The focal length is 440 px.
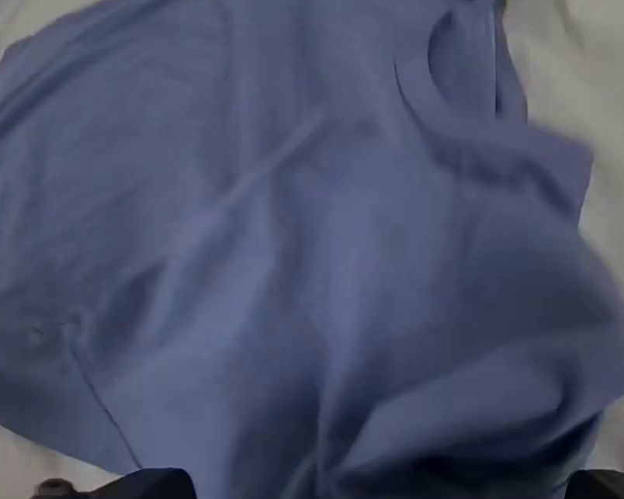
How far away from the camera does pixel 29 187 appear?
0.934 ft

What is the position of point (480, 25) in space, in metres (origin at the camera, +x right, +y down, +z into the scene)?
(0.092, -0.130, 0.221)

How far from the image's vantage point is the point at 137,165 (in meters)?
0.252

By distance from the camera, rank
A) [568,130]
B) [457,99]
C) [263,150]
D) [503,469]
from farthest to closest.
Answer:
[263,150] > [457,99] > [568,130] > [503,469]

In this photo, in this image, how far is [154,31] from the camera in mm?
344

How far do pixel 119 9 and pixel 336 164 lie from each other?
34.8 cm

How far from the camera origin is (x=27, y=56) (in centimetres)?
45.3

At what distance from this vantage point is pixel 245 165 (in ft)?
0.800

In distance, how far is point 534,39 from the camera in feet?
0.683

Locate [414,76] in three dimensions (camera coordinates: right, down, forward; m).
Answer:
(0.050, -0.088, 0.209)

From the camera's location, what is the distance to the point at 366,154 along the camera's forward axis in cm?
22.7

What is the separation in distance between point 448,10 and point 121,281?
243mm

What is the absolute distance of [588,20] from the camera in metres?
0.201

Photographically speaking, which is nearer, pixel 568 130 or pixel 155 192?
pixel 568 130

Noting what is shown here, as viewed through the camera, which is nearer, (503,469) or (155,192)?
(503,469)

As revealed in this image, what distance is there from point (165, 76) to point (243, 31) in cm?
6.3

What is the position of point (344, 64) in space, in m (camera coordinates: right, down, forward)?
(0.016, -0.100, 0.227)

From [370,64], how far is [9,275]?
25.1 centimetres

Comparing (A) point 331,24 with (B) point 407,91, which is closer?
(B) point 407,91

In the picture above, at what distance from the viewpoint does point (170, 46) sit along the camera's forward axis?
1.042 ft

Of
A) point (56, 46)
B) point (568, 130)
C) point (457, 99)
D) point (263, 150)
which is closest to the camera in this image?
point (568, 130)

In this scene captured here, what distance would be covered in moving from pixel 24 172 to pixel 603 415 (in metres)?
0.386

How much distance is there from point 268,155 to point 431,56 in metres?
0.105
